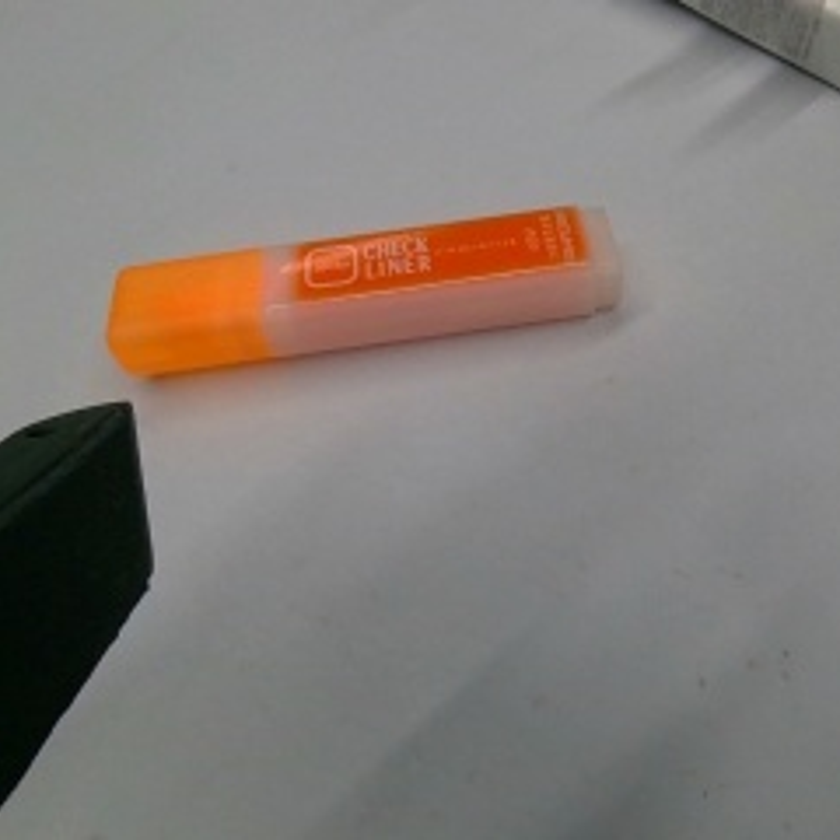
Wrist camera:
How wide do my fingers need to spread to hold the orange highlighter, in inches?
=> 1.0
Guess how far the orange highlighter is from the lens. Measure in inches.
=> 6.7
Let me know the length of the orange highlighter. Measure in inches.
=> 4.5
